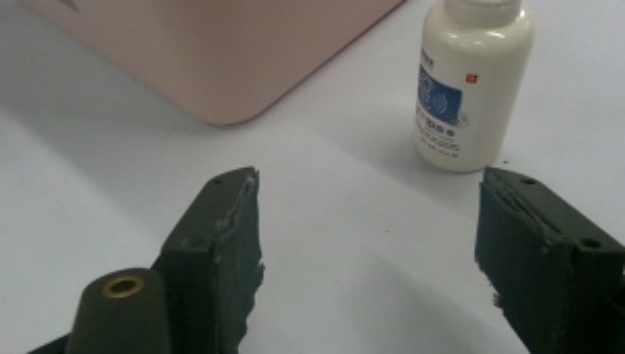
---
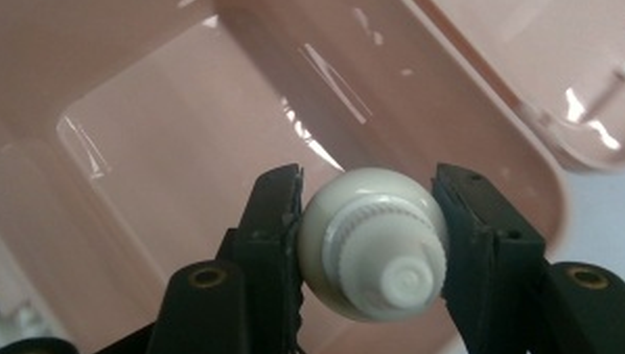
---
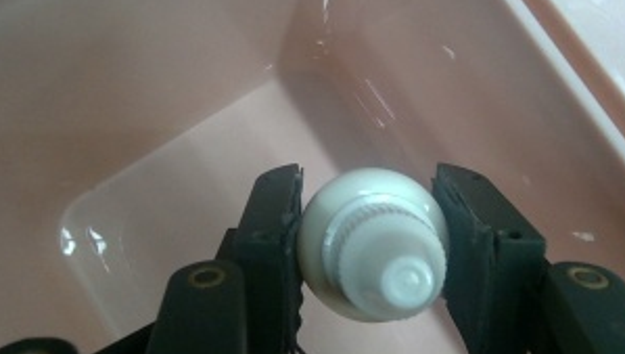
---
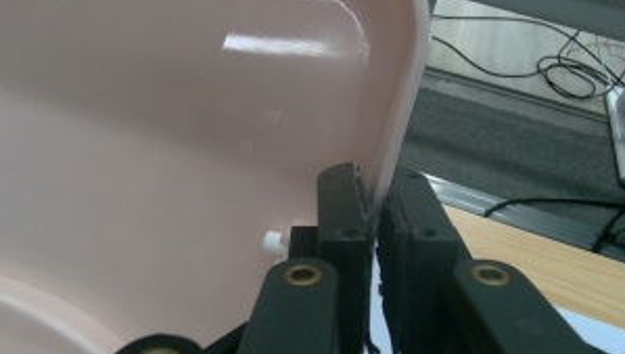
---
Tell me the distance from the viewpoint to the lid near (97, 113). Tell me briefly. 5.9 inches from the camera.
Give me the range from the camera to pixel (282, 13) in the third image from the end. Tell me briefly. About 10.7 inches from the camera.
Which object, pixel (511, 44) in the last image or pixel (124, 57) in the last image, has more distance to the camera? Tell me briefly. Pixel (511, 44) in the last image is the farther one.
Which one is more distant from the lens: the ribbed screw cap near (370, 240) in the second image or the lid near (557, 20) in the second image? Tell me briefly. Looks like the lid.
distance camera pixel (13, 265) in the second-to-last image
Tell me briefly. The depth is 6.6 inches.
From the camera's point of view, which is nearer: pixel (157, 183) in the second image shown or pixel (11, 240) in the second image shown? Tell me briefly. pixel (11, 240) in the second image shown
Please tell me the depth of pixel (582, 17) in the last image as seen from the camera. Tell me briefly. 54.2 inches from the camera.
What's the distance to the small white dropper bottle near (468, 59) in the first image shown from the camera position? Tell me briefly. I'd estimate 4.7 inches.
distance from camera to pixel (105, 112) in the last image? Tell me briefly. Approximately 5.9 inches.
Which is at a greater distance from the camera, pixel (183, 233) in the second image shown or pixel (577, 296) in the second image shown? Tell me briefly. Looks like pixel (183, 233) in the second image shown.
